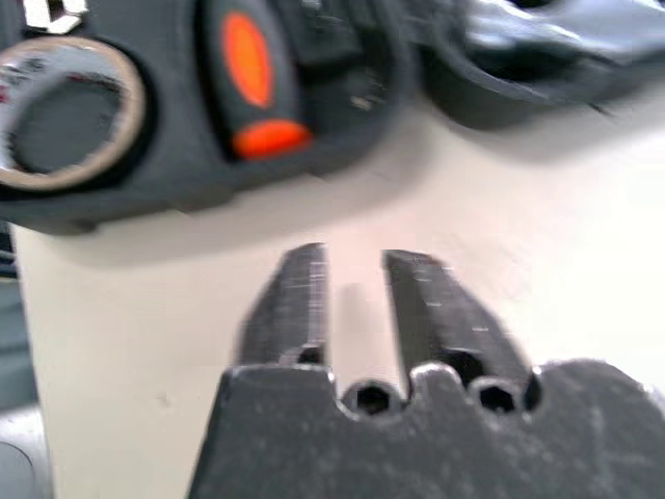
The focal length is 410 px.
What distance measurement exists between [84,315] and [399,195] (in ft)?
0.377

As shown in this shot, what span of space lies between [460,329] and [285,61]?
0.367 feet

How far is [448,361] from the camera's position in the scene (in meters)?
0.067

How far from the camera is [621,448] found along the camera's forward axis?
50mm

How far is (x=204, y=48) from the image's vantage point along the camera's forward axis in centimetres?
14.6

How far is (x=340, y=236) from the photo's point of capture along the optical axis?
14.4cm

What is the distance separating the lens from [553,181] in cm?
15.0

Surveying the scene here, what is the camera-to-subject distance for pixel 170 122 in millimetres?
144

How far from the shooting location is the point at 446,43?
0.141m

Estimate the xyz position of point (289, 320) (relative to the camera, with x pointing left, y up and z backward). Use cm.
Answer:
(0.7, -1.3, -7.2)

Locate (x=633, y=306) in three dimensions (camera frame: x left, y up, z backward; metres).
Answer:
(-0.104, -0.020, -0.137)

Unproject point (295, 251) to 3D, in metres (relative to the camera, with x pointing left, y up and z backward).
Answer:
(0.008, -0.001, -0.100)

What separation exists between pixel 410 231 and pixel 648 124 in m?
0.104

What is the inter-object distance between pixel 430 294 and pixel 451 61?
9.7 centimetres

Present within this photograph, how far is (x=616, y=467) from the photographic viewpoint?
0.157 feet

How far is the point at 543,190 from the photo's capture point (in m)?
0.149

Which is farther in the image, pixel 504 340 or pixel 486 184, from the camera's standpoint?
pixel 486 184

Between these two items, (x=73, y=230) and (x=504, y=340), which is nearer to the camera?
(x=504, y=340)

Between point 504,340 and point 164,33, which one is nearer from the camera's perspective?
point 504,340

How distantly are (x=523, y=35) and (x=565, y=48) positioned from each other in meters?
0.015

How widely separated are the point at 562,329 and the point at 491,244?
0.036m
